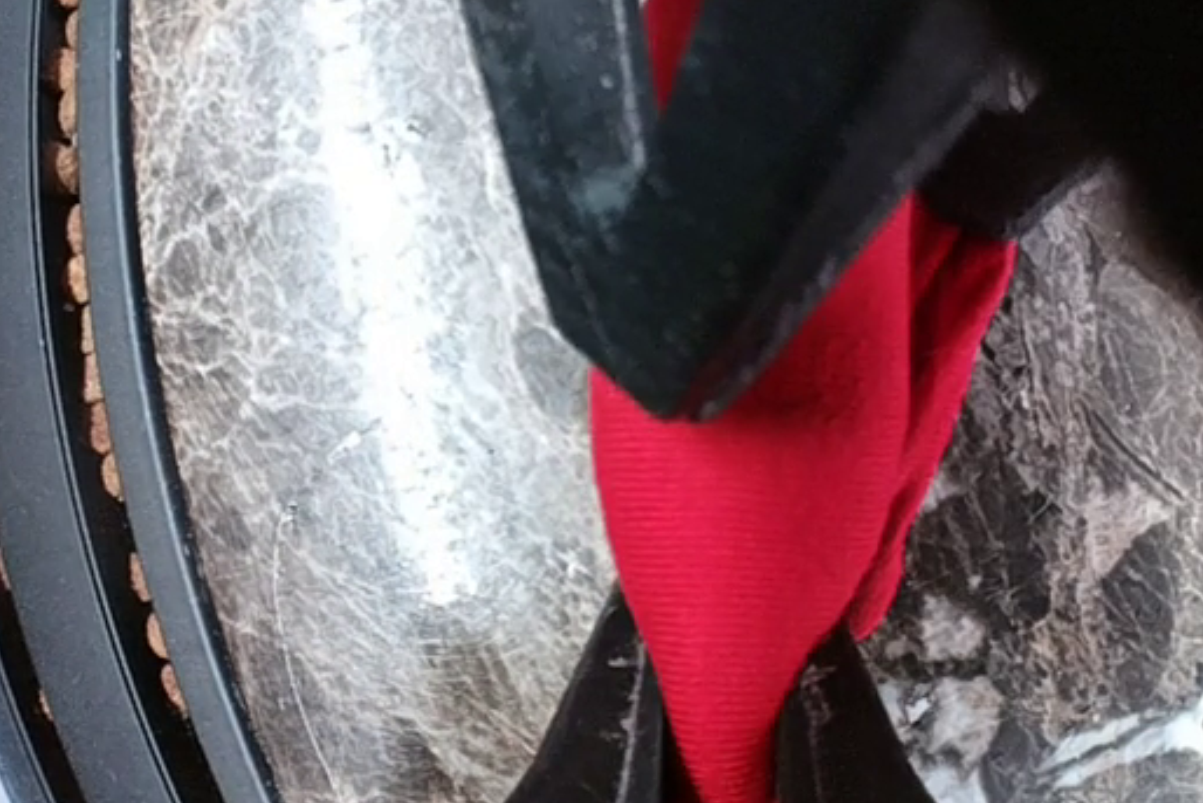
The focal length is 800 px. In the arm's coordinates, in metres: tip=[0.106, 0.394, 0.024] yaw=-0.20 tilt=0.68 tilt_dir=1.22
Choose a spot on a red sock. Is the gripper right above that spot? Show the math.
Red sock: pixel (761, 520)
Spot straight below the gripper: (715, 603)
Error right in the picture ~ 0.002 m
Error up in the picture ~ 0.012 m
Picture right, in the arm's axes = (cos(yaw), sin(yaw)) = (cos(-0.20), sin(-0.20)) = (0.980, -0.199)
Picture up, in the arm's axes = (-sin(yaw), cos(yaw)) = (0.199, 0.980)
Move = error right * picture right + error up * picture up = 0.002 * (0.980, -0.199) + 0.012 * (0.199, 0.980) = (0.004, 0.011) m
Target = tip + move = (0.106, 0.394) + (0.004, 0.011) = (0.110, 0.405) m
Length of the move = sqrt(0.004**2 + 0.011**2) = 0.012 m
Lined up (within 0.02 m)? 0.012 < 0.02, so yes
